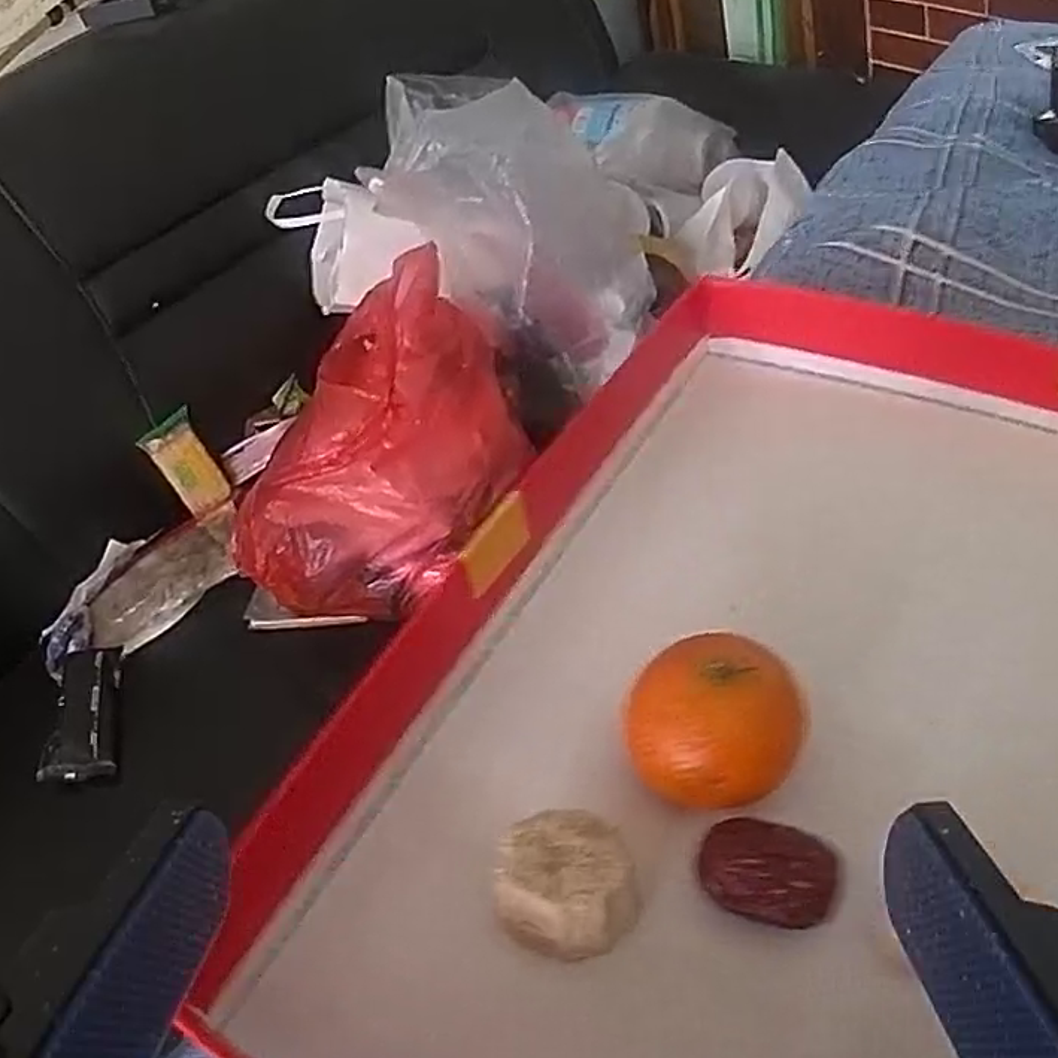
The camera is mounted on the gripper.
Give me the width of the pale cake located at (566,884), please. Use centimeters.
2.5 cm
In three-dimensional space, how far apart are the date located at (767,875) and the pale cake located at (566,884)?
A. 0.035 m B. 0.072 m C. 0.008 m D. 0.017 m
A
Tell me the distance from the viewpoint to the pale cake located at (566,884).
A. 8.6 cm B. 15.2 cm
B
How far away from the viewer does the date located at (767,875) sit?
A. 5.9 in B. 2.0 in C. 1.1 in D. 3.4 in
A
